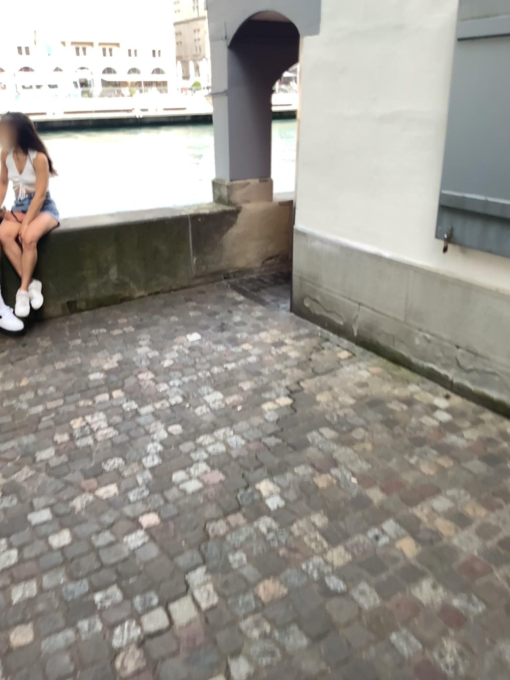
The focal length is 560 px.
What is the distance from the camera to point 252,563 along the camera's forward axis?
2061mm

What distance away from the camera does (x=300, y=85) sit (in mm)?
3912

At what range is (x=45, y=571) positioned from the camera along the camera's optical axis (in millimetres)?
2076

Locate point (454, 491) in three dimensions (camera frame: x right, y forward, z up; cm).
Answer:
(85, 238, -67)

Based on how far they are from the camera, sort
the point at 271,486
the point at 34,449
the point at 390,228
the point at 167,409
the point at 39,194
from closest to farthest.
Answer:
1. the point at 271,486
2. the point at 34,449
3. the point at 167,409
4. the point at 390,228
5. the point at 39,194

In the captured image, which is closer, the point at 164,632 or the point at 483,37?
the point at 164,632

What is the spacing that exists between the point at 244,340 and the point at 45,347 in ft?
4.65

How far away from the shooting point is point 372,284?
3.69 m

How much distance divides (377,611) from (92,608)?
0.95 meters

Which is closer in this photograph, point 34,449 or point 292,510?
point 292,510

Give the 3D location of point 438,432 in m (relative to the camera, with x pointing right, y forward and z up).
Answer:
(0.92, 2.80, -0.50)

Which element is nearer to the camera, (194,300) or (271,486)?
(271,486)

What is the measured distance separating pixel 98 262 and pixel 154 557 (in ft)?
10.2

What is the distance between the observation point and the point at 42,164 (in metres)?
4.47

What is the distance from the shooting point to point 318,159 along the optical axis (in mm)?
3924

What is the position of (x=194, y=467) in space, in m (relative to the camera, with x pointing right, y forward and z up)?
(-0.28, 2.64, -0.63)

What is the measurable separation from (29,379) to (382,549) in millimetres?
2470

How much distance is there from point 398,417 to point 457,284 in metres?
0.79

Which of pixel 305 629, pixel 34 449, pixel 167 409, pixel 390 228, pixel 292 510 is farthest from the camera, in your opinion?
pixel 390 228

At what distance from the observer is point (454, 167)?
2.89 meters

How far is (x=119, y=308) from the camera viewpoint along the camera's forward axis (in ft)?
15.3

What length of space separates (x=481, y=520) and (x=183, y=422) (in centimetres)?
153

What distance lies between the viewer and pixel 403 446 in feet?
8.89
